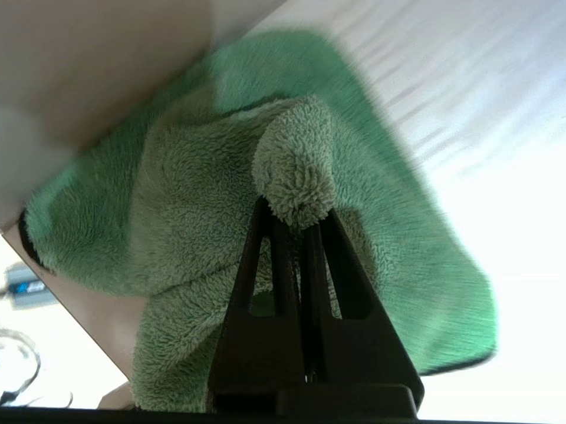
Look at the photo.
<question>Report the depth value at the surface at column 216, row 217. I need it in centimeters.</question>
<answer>13.9cm</answer>
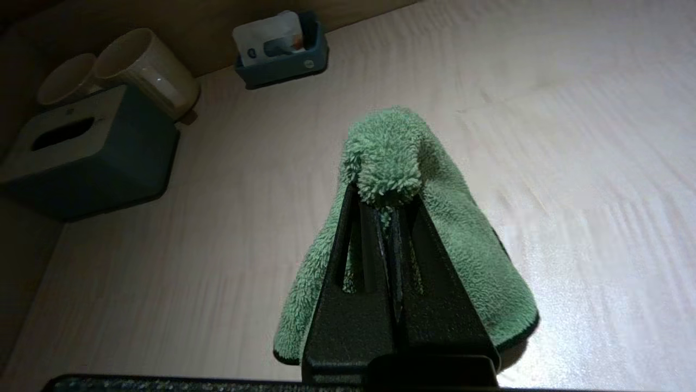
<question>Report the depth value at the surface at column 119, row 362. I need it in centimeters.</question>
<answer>33.1cm</answer>
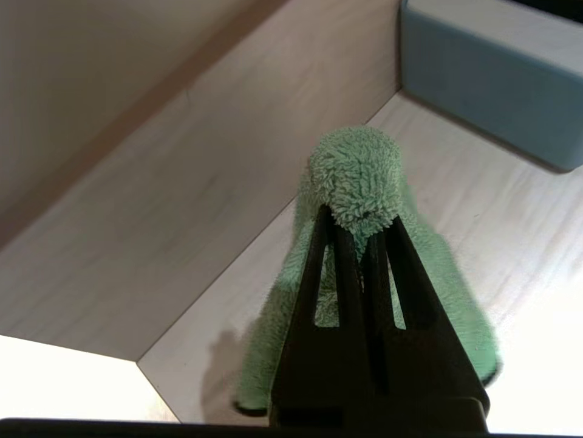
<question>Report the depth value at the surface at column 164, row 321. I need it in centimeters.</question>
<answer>29.3cm</answer>
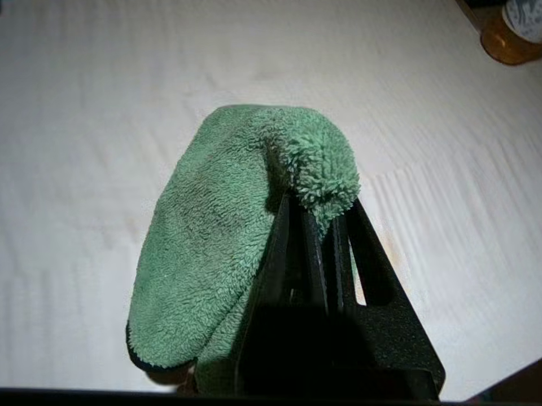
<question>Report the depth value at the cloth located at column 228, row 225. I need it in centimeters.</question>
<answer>13.8cm</answer>
